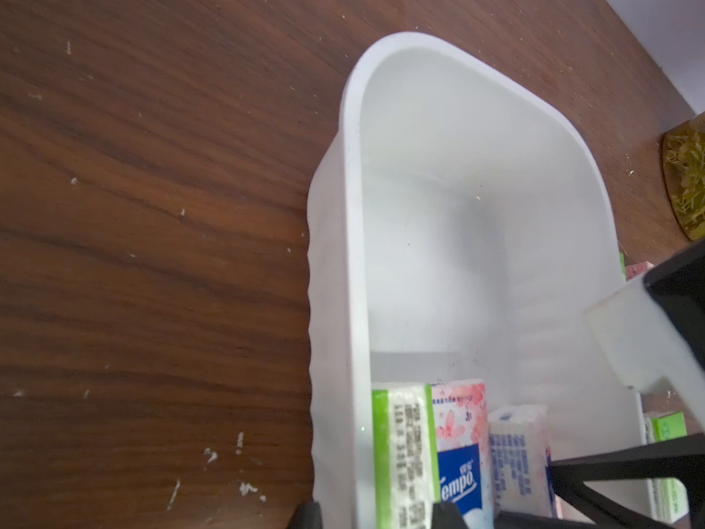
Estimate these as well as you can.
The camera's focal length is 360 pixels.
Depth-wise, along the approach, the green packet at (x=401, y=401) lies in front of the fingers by 0.028 metres.
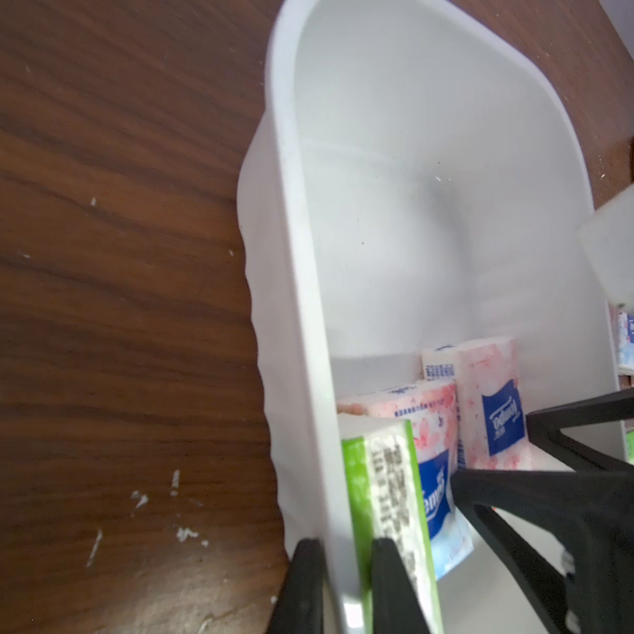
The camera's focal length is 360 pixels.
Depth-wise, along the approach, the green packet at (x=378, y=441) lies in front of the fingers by 0.017 metres.
